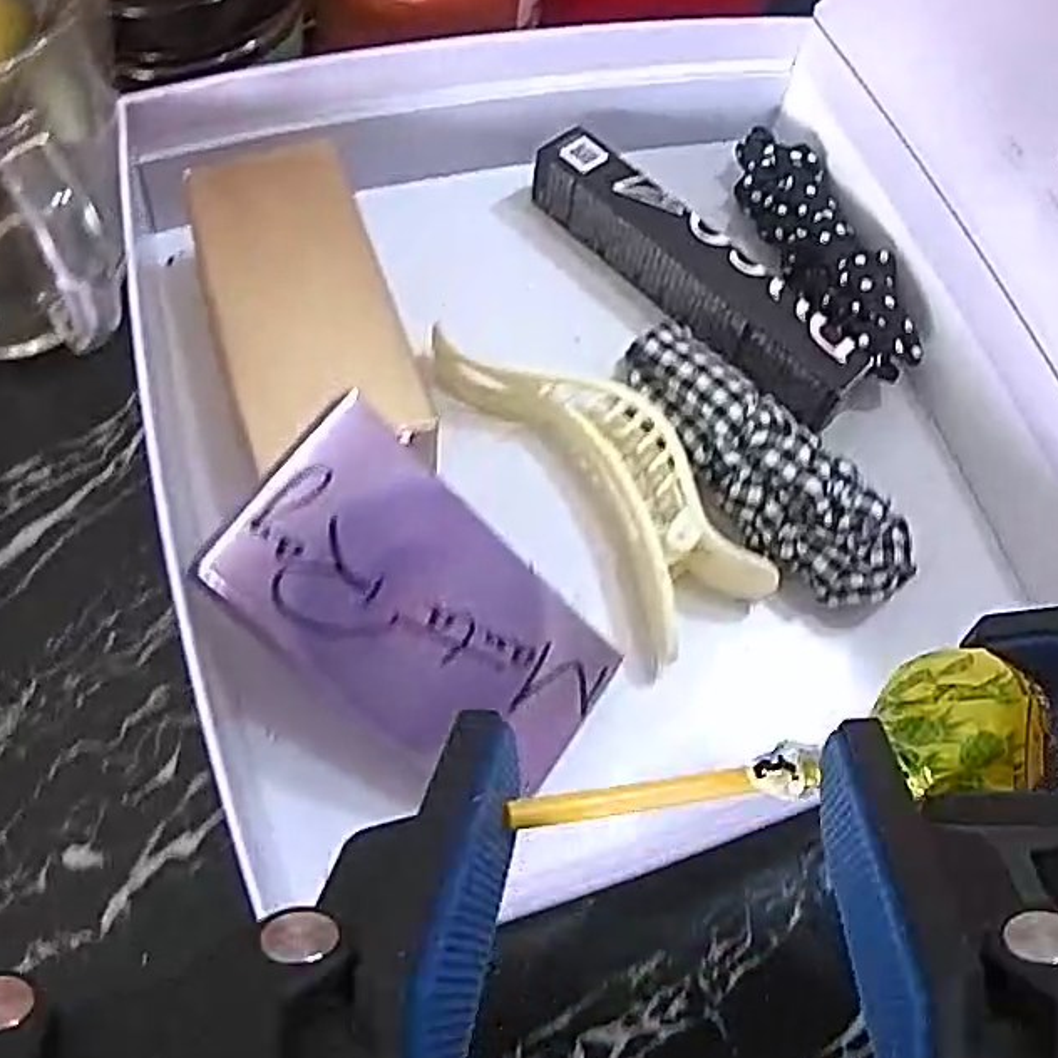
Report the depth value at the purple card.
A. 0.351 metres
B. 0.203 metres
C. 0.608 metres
B.
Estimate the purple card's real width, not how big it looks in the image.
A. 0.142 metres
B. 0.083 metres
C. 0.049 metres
C.
